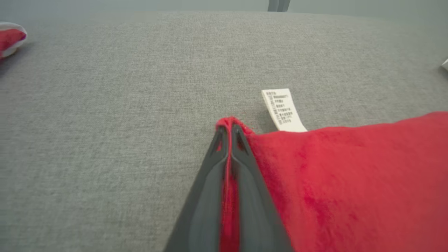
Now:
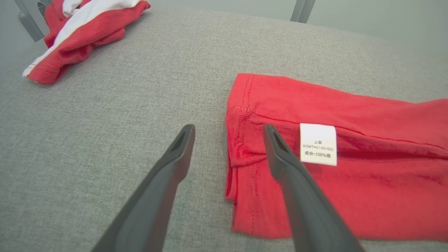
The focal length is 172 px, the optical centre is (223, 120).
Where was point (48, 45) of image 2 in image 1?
out of view
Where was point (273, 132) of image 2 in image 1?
moved
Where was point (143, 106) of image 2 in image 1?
out of view
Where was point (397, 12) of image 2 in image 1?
out of view
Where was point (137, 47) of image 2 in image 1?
out of view
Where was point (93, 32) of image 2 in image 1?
out of view
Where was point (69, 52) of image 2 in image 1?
out of view
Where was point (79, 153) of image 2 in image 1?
out of view
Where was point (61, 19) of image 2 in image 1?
out of view
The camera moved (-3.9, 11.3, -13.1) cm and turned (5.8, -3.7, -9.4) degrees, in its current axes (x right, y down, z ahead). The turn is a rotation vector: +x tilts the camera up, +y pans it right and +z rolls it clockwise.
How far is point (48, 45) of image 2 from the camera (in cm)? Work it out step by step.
In image 1: out of view, so can't triangulate
Depth by eye ~ 20.1 cm
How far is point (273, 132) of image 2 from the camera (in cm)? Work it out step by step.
In image 1: it moved, so can't triangulate
Depth by eye ~ 9.7 cm
